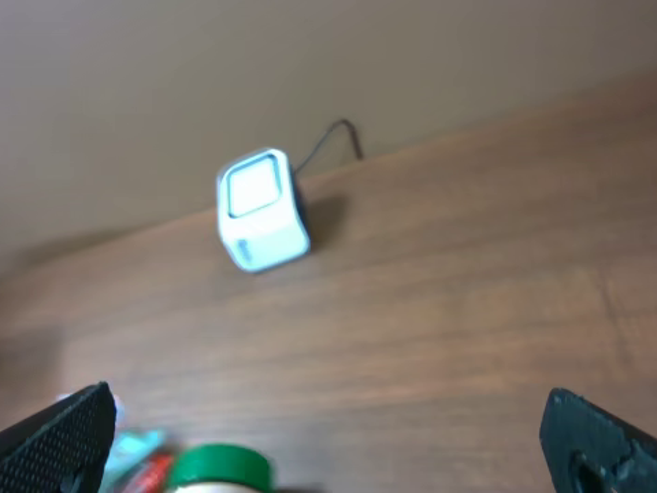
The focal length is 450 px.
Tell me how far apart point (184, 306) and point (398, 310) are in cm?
27.4

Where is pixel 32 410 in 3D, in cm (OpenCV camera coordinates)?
(-33.4, 18.4, 49.6)

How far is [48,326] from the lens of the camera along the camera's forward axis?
2.090 ft

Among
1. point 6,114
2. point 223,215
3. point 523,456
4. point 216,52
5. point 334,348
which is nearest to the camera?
point 523,456

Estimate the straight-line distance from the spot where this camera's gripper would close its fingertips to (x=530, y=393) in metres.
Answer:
0.236

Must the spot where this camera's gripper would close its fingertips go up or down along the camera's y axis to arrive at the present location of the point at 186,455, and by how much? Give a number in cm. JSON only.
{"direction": "down", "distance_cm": 9.5}

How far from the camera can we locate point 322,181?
62.8 centimetres

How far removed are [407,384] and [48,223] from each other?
753mm

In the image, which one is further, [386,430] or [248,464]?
[386,430]

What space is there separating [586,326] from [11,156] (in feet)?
2.715

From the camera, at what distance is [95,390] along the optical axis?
0.088 metres

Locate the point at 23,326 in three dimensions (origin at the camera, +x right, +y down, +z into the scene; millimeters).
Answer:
(-465, 122, 672)

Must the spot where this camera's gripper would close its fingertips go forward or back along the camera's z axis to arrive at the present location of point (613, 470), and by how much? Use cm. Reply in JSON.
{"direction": "back", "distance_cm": 2.3}

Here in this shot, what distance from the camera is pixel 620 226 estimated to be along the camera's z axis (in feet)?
1.157

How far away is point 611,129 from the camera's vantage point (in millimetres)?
452

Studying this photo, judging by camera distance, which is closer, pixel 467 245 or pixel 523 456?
pixel 523 456

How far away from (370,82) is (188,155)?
0.963 feet

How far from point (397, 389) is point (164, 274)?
1.315 feet

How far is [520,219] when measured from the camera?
40.7 cm

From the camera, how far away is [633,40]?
49.4 centimetres

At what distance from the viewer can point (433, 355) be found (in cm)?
33.4

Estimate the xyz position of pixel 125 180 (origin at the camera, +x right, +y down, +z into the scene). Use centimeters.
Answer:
(-32.8, -10.7, 71.3)

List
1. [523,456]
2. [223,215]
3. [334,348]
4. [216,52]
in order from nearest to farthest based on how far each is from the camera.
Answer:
[523,456] < [334,348] < [223,215] < [216,52]

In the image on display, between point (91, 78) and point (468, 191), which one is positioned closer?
point (468, 191)

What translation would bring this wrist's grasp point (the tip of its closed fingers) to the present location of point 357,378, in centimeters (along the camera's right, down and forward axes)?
(2.3, 6.9, 25.3)

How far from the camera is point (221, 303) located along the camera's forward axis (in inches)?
19.76

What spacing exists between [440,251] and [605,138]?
209 mm
